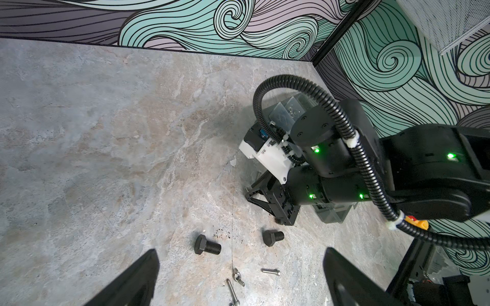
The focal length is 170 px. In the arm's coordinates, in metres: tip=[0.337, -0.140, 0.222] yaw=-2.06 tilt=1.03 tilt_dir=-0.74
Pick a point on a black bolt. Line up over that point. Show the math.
Black bolt: at (203, 245)
Spot straight below the gripper: (187, 257)
Error right in the image ≈ 0.018 m
Error up in the image ≈ 0.014 m
Image right, in the arm's axes = (cos(yaw), sin(yaw)) = (cos(-2.06), sin(-2.06)) = (-0.470, -0.883)
Image up, in the arm's axes = (-sin(yaw), cos(yaw)) = (0.883, -0.470)
Move = error right × image right + error up × image up = 0.018 × (-0.470, -0.883) + 0.014 × (0.883, -0.470) = (0.004, -0.022) m
Goal = tip + move = (0.337, -0.140) + (0.004, -0.022) = (0.341, -0.162) m
Distance to move = √(0.004² + (-0.022)²) = 0.022 m
Already lined up (within 0.02 m)? 0.022 ≥ 0.02, so no
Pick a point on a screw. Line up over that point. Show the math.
Screw: at (276, 272)
Spot straight below the gripper: (187, 257)
Error right in the image ≈ 0.160 m
Error up in the image ≈ -0.022 m
Image right, in the arm's axes = (cos(yaw), sin(yaw)) = (cos(-2.06), sin(-2.06)) = (-0.470, -0.883)
Image up, in the arm's axes = (-sin(yaw), cos(yaw)) = (0.883, -0.470)
Move = error right × image right + error up × image up = 0.160 × (-0.470, -0.883) + (-0.022) × (0.883, -0.470) = (-0.095, -0.131) m
Goal = tip + move = (0.337, -0.140) + (-0.095, -0.131) = (0.242, -0.271) m
Distance to move = √((-0.095)² + (-0.131)²) = 0.162 m
Already lined up (within 0.02 m)? 0.162 ≥ 0.02, so no
